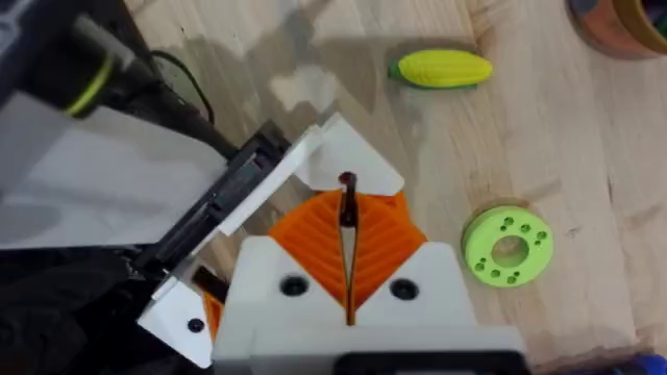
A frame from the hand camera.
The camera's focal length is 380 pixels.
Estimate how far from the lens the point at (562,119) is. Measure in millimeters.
359 millimeters
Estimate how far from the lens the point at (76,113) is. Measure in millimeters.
90 millimeters
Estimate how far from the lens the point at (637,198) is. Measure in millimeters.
381 millimeters
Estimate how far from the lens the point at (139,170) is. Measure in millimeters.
146 millimeters
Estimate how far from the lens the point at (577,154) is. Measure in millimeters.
369 millimeters
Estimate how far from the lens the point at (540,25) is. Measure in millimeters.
336 millimeters
